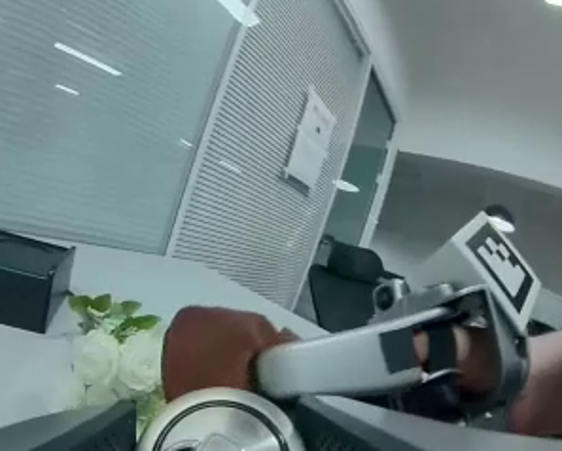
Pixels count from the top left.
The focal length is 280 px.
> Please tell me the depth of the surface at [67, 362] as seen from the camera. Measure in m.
0.214 m
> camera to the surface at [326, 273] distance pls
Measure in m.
1.084 m
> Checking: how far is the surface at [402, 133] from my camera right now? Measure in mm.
2861 mm
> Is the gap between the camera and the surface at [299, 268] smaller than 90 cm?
no
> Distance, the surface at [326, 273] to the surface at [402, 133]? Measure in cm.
233.9 cm
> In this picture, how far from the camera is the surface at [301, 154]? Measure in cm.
150.2 cm
